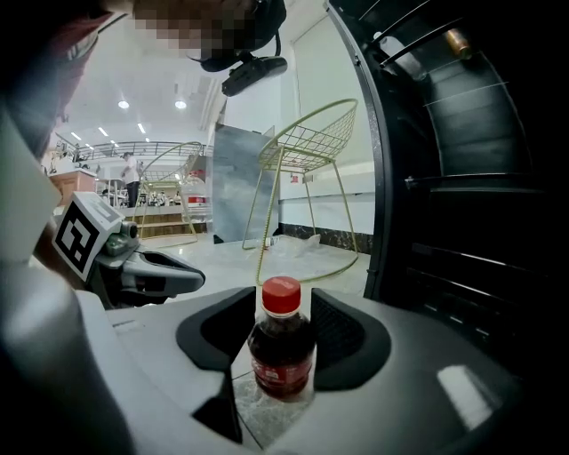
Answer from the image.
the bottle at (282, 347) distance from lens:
88 mm
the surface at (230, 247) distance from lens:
717 mm
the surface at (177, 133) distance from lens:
3888 mm
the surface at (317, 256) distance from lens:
572 mm
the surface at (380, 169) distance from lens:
184 mm
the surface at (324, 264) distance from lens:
483 mm
